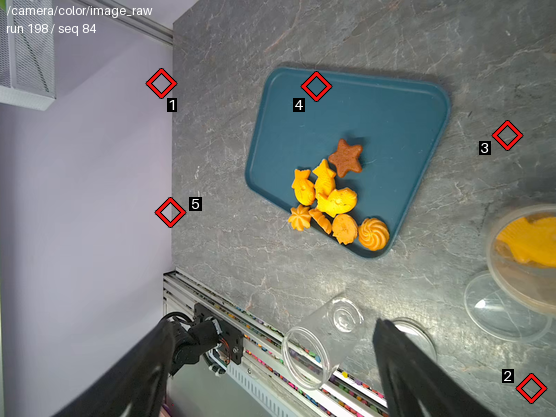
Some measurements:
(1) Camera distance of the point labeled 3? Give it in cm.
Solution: Approximately 24.1 cm.
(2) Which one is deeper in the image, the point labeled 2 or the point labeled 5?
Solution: The more distant is the point labeled 5.
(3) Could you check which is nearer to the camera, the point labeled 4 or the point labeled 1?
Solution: the point labeled 4
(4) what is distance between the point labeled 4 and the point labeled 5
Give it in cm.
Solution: They're about 60.2 cm apart.
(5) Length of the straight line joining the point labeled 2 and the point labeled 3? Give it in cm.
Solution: Around 23.8 cm, point to point.
